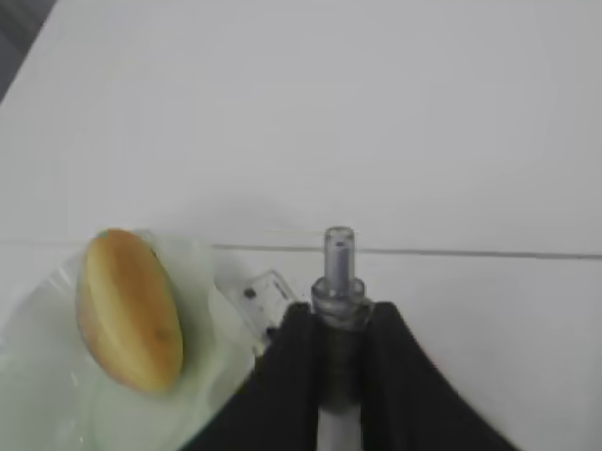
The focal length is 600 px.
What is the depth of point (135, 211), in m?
0.557
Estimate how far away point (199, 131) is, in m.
0.580
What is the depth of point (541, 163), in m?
0.416
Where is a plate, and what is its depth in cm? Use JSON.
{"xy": [24, 439], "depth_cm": 43.1}
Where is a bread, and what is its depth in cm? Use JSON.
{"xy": [129, 310], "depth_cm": 40.6}
